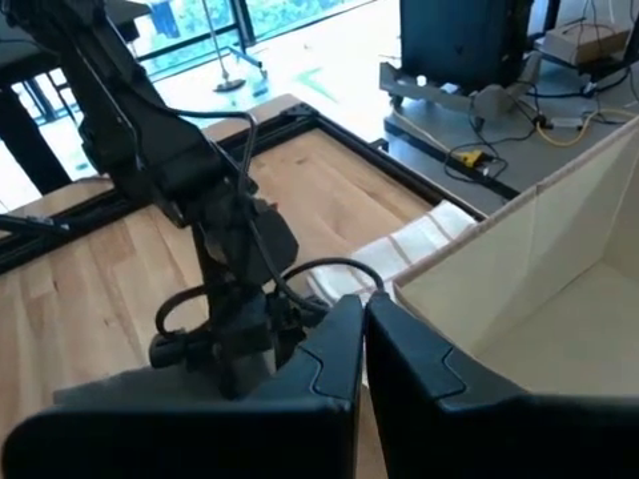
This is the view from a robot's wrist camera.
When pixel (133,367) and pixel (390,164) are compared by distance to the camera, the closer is pixel (133,367).
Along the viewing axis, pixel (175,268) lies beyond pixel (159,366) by 0.233 m.
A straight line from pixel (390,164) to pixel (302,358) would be 0.692 m long.
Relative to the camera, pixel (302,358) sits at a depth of 0.070 m.
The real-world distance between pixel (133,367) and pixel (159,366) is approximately 0.142 m.
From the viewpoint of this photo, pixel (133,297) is 0.618 m away.
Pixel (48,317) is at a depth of 0.616 m.
